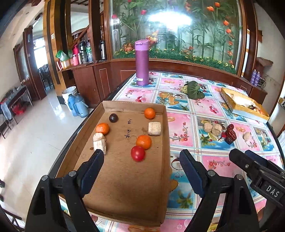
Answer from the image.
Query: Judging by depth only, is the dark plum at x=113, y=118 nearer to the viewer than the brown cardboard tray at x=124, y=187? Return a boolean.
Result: False
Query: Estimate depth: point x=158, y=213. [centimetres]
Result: 13.2 centimetres.
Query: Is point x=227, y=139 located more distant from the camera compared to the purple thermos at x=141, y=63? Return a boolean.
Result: False
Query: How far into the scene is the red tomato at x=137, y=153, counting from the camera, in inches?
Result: 8.1 inches.
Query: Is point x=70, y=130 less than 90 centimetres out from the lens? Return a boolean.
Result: False
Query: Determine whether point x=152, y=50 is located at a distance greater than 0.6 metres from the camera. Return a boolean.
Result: True
